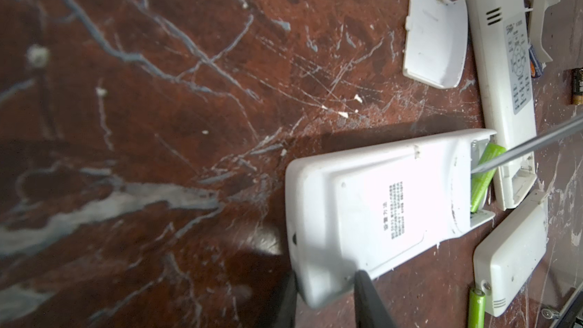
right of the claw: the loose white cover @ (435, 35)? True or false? true
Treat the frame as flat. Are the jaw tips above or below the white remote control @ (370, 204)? below
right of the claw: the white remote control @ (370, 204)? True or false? true
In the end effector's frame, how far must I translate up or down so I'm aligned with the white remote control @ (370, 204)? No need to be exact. up 0.03m
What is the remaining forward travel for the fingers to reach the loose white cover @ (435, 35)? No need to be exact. roughly 0.09m
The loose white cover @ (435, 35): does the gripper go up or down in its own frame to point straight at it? up
